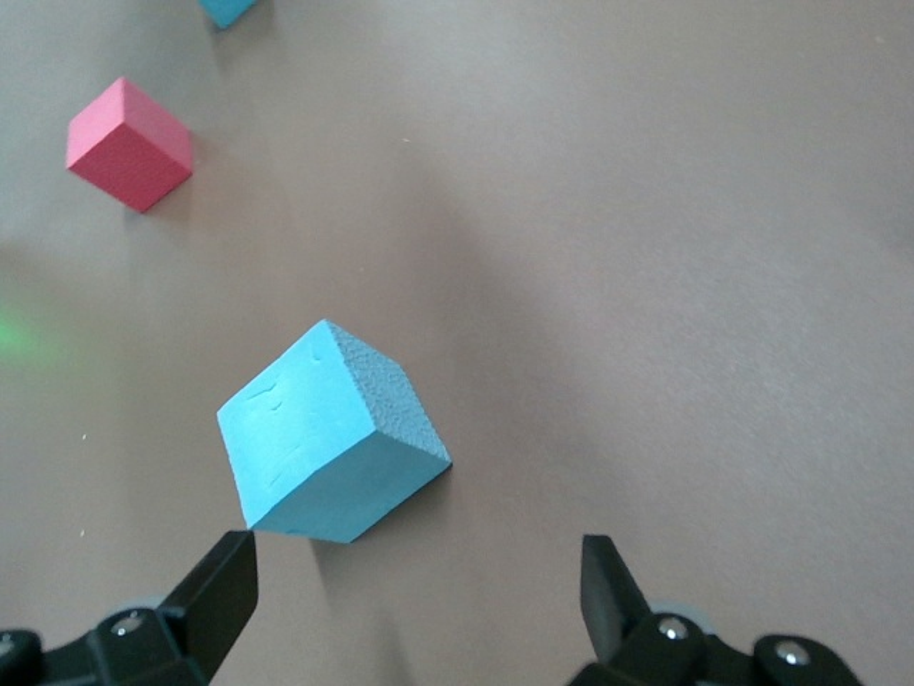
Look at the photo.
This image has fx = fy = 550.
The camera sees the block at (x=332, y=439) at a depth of 8 inches.
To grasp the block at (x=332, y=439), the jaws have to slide left.
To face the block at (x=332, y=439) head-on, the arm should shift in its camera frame up.
